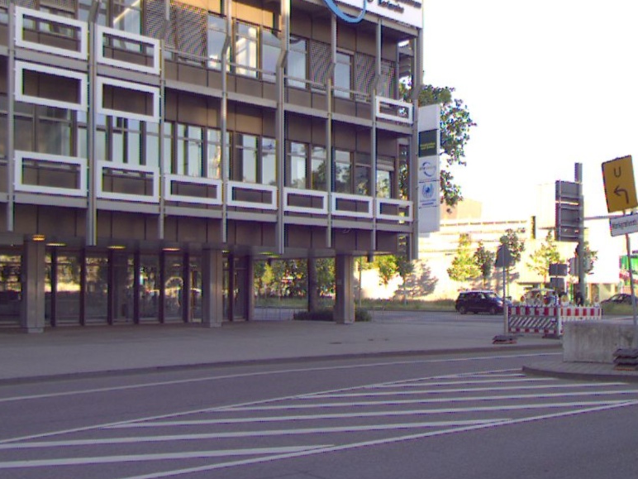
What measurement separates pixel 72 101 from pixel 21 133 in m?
4.40

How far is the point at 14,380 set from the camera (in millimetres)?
13340

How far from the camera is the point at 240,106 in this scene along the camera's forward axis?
30155 mm

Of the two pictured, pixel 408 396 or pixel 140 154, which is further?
pixel 140 154

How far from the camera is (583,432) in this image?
7.89 m

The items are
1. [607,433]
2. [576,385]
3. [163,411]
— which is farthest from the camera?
[576,385]

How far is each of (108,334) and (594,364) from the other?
53.4 feet

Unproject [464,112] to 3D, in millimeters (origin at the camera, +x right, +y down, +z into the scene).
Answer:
(8420, -7111, 47909)

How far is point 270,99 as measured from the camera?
29.8 metres

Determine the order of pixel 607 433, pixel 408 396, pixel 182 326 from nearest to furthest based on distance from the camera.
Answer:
1. pixel 607 433
2. pixel 408 396
3. pixel 182 326

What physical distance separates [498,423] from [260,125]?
2357 cm

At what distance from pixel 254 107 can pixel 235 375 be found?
1845cm

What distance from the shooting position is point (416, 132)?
3463 cm

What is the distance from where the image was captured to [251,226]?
99.3 ft

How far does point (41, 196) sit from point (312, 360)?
10.9 m

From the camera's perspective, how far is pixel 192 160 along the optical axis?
2922 cm

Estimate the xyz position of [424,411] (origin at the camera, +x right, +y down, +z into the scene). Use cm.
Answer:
(118, 186, 914)

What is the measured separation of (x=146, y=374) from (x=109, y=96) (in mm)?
14684

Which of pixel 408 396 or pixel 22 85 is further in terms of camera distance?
pixel 22 85

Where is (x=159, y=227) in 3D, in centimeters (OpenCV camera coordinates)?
(-524, -37, 2644)

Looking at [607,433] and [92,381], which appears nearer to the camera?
[607,433]

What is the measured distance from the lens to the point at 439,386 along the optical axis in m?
11.6

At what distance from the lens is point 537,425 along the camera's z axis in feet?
26.8
